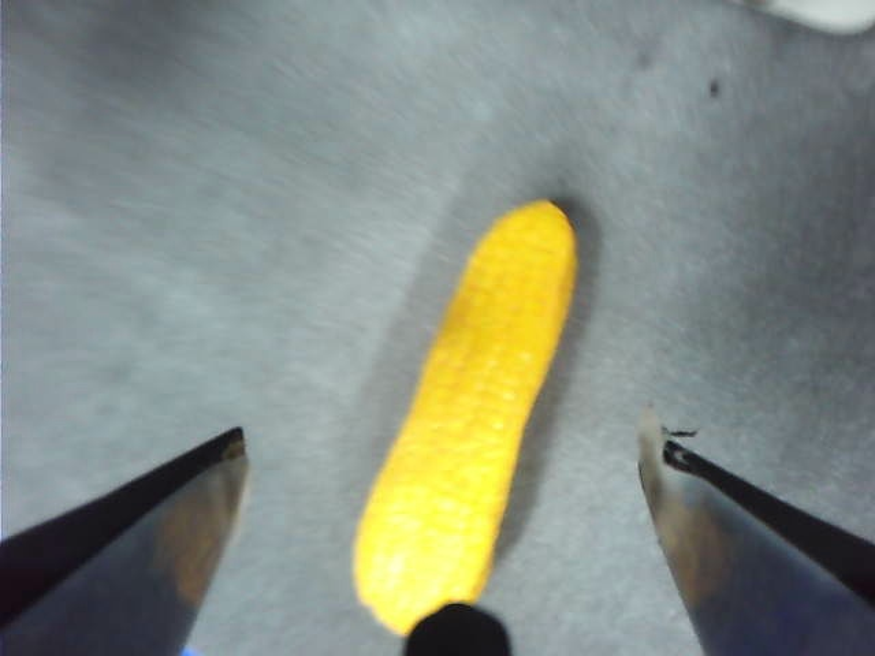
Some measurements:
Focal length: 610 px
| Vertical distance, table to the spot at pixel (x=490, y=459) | 3.4 centimetres |
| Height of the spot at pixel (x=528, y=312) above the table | 2.5 centimetres |
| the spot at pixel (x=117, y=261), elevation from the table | 0.0 centimetres |
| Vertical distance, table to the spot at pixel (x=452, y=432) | 3.4 centimetres |
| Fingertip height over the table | 7.7 centimetres |
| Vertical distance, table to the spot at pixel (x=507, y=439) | 3.1 centimetres |
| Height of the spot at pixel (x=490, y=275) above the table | 2.2 centimetres |
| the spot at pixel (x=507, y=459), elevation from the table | 3.1 centimetres |
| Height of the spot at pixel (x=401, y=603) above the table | 4.1 centimetres |
